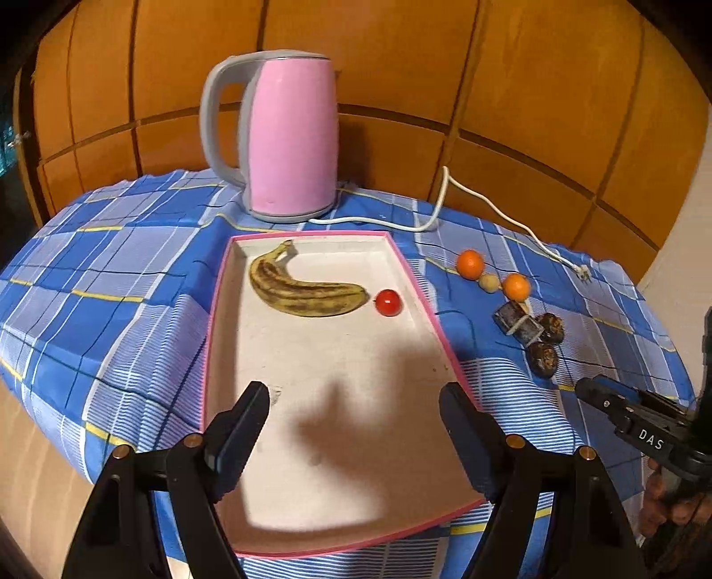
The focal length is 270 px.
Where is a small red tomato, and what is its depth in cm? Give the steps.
Location: (389, 304)
Edge pixels: (388, 289), (388, 316)
Span in the image = 316 − 289 = 27 px
Physical span ≈ 2.5 cm
Depth = focal length × physical span / span in the image = 270 × 2.5 / 27 = 25.0 cm
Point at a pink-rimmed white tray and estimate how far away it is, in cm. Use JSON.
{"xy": [352, 463], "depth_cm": 16.7}
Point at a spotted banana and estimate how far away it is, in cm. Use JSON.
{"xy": [293, 296], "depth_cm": 23.4}
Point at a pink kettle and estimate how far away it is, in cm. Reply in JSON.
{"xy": [288, 127], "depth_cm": 26.8}
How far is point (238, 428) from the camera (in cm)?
7.8
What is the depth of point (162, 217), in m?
0.35
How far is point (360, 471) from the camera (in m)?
0.16
